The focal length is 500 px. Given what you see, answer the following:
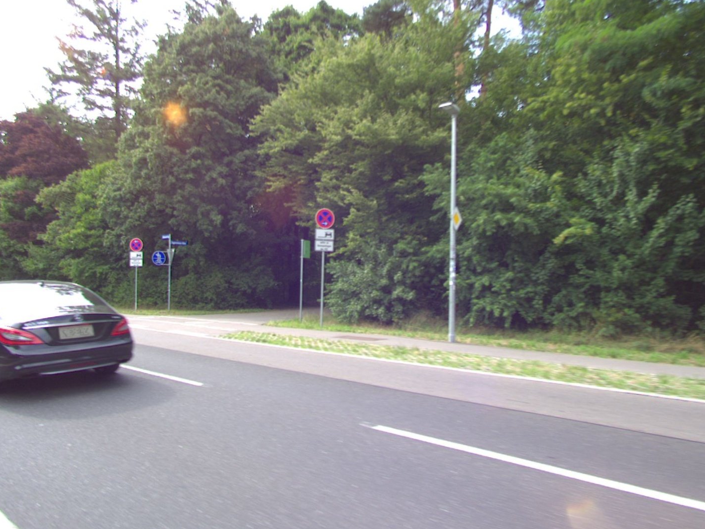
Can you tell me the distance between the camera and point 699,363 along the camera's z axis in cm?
965

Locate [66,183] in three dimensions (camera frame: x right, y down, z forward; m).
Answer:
(-17.61, -4.87, 29.50)

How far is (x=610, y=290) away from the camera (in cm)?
1267

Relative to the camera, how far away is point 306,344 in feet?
35.7

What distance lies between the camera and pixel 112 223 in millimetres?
23865

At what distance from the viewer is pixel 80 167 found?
35.7 meters

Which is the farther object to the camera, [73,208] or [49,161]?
[49,161]

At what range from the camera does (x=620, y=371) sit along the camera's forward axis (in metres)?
7.93

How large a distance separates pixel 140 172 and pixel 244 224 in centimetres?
560

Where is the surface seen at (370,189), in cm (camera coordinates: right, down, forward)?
(59, -249, 1711)

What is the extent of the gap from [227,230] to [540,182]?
60.4 feet

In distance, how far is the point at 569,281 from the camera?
13.4 m

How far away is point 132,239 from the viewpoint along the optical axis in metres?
23.9

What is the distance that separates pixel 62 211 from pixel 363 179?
69.7 ft

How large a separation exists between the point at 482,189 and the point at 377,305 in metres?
4.79

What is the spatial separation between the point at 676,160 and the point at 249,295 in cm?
1898

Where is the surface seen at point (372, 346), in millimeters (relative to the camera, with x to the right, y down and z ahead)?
(435, 1779, 11117)

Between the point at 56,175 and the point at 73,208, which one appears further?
the point at 56,175

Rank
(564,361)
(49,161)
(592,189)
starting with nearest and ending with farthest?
(564,361) → (592,189) → (49,161)

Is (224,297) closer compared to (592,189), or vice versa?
(592,189)

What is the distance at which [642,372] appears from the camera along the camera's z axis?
26.1 feet

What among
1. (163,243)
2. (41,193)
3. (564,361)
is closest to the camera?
(564,361)

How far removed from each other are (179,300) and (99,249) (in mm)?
6584
